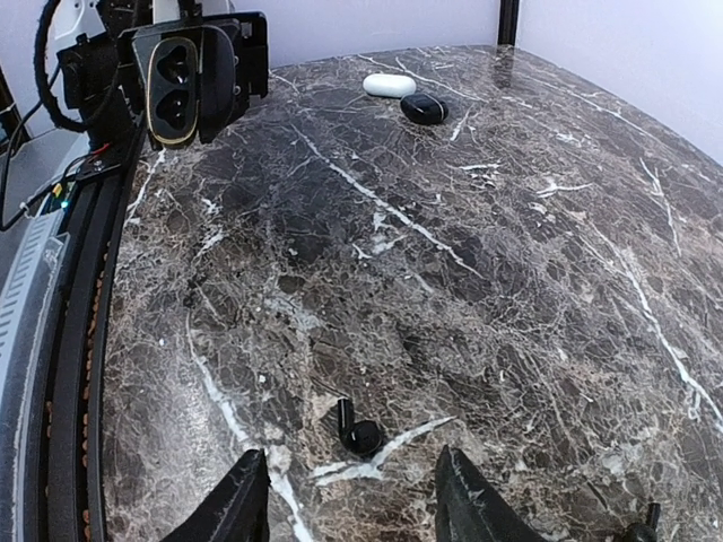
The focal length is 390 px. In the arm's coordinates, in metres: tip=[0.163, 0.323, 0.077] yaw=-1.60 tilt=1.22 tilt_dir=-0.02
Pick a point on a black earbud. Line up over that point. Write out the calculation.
Black earbud: at (363, 437)
Going straight down, the gripper lands at: (358, 510)
Error right in the picture ≈ 0.002 m
Error up in the picture ≈ 0.031 m
Picture right, in the arm's axes = (cos(yaw), sin(yaw)) = (cos(-1.60), sin(-1.60)) = (-0.029, -1.000)
Picture up, in the arm's axes = (-sin(yaw), cos(yaw)) = (1.000, -0.029)
Move = error right × picture right + error up × picture up = 0.002 × (-0.029, -1.000) + 0.031 × (1.000, -0.029) = (0.031, -0.003) m
Target = tip + move = (0.163, 0.323) + (0.031, -0.003) = (0.194, 0.320) m
Length of the move = √(0.031² + (-0.003)²) = 0.031 m
Lined up before the move (within 0.02 m)? 0.031 ≥ 0.02, so no
